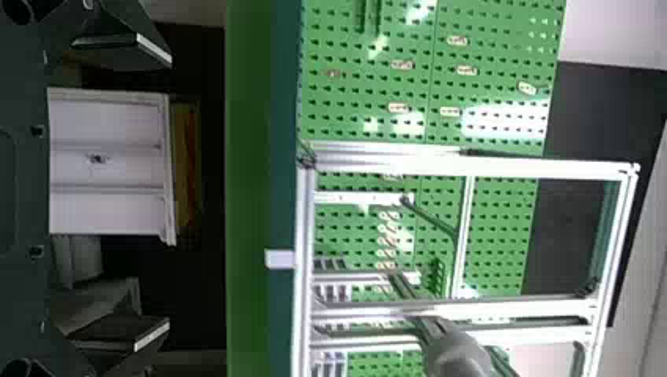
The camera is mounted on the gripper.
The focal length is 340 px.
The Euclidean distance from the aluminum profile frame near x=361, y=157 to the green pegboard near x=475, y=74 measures 106.3 centimetres.
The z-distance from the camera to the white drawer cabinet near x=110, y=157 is 78.8 centimetres.
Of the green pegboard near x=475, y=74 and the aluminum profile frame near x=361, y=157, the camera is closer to the aluminum profile frame.
